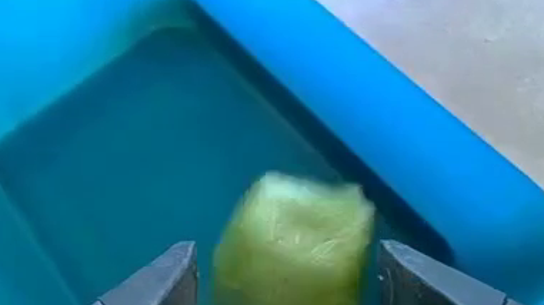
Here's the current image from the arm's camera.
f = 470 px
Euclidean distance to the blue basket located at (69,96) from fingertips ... 14.2 cm
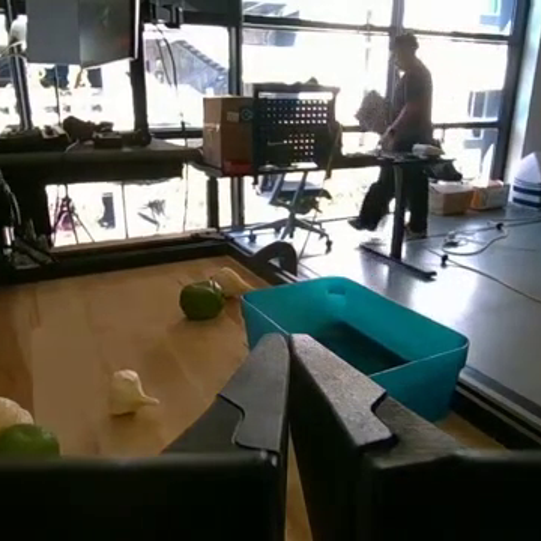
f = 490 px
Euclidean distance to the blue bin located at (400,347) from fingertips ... 37.0 cm
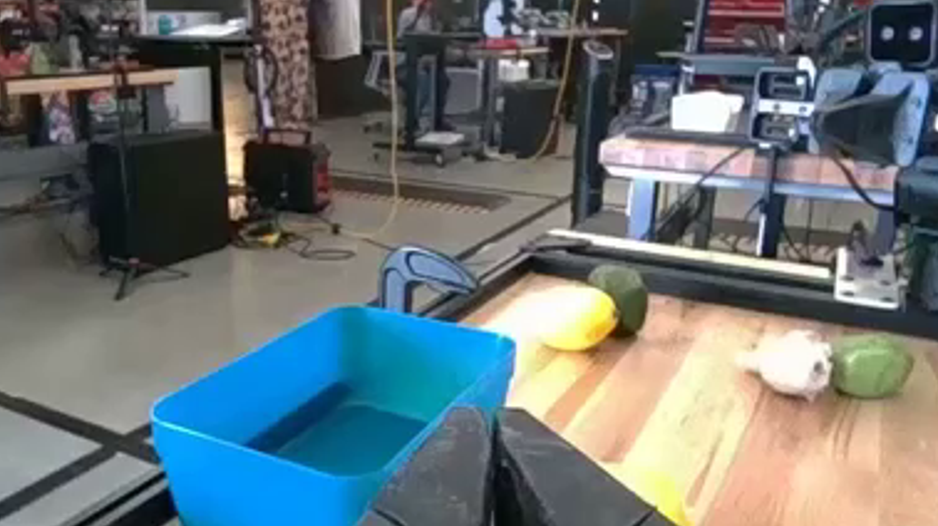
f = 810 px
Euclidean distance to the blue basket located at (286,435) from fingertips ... 38.5 cm
